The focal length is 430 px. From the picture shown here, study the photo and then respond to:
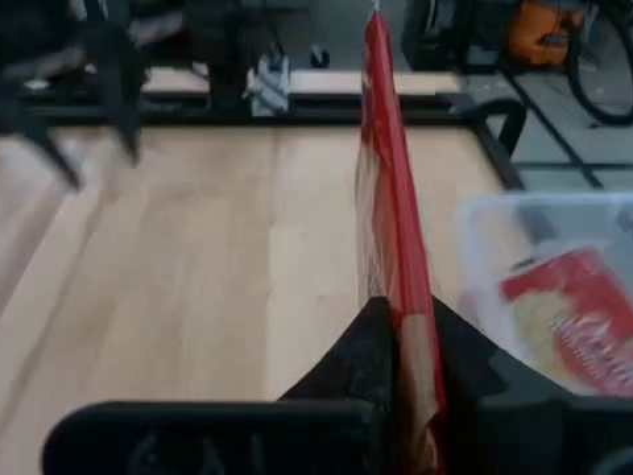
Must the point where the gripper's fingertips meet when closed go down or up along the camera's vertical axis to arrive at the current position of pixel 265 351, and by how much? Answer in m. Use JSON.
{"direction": "down", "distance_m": 0.079}

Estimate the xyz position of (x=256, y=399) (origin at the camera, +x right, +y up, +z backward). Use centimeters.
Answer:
(-4.7, -12.8, -34.2)

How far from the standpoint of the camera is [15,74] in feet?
0.860

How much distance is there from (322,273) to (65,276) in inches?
9.80

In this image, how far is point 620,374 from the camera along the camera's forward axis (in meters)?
0.214

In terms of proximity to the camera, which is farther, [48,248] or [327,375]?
[48,248]

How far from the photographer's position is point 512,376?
0.062 m

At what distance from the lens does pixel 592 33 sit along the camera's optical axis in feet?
8.530

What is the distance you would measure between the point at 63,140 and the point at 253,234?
1.059 feet

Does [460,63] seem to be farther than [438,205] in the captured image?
Yes

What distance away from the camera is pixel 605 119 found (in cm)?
215.0

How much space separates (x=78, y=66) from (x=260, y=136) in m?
0.346

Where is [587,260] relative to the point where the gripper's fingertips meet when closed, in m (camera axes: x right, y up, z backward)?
(0.157, 0.004, -0.154)

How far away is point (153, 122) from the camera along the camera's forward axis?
2.020ft

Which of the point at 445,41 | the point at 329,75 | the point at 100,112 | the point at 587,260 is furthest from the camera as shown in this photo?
the point at 445,41

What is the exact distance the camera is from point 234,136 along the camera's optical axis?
61.0 centimetres

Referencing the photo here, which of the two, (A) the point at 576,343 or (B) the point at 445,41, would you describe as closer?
(A) the point at 576,343

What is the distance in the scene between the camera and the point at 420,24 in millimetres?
2529

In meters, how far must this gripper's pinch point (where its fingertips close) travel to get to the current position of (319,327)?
0.287

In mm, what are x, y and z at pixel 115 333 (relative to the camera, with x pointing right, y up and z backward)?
(-174, -84, -386)

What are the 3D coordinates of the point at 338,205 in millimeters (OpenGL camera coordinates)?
(27, 38, -508)

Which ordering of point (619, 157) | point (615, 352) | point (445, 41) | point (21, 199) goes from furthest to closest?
point (445, 41) → point (619, 157) → point (21, 199) → point (615, 352)

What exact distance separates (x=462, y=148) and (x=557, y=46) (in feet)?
8.282

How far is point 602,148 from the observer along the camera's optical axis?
1979 millimetres

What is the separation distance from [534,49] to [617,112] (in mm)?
649

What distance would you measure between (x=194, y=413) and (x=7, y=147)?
2.259ft

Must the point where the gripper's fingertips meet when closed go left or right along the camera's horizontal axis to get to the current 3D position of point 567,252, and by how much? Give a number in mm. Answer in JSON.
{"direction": "right", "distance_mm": 149}
